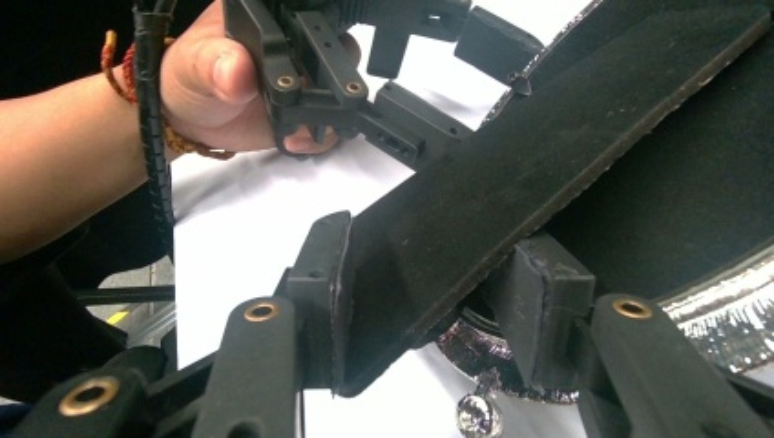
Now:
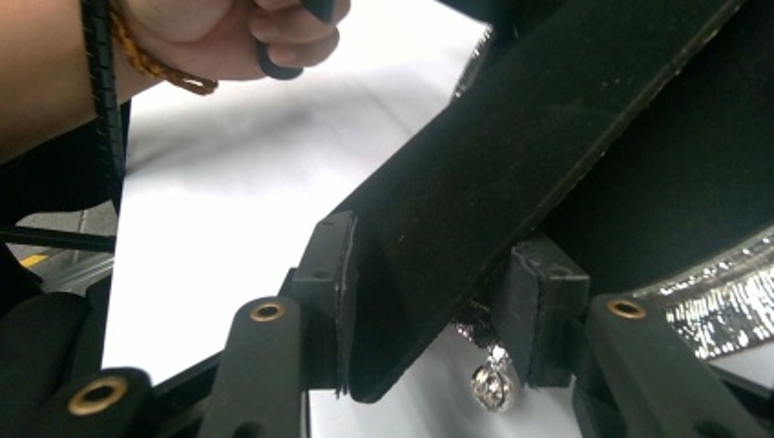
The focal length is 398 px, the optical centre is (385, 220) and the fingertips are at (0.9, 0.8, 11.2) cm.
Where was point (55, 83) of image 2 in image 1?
[109, 169]
